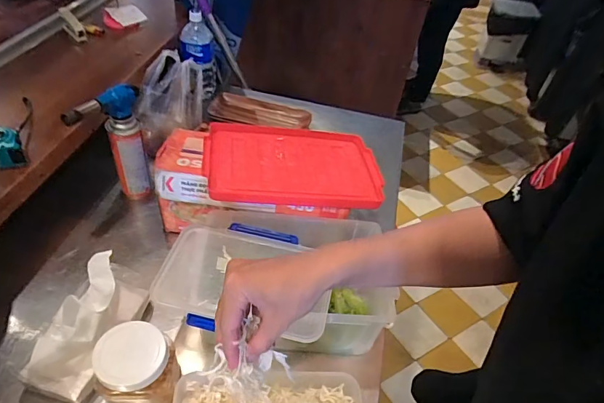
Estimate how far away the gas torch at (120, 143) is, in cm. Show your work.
Edges: (75, 107), (149, 195)
Real size ≈ 21.8 cm
Size in pixels = √((149 - 75)² + (195 - 107)²) = 115 px
Focal length ≈ 410 px
Distance = focal length · real size / size in pixels = 410 · 21.8 / 115 = 77.7 cm
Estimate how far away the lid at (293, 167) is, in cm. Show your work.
Edges: (203, 161), (382, 175)
Real size ≈ 33.3 cm
Size in pixels = √((382 - 203)² + (175 - 161)²) = 180 px
Distance = focal length · real size / size in pixels = 410 · 33.3 / 180 = 75.8 cm
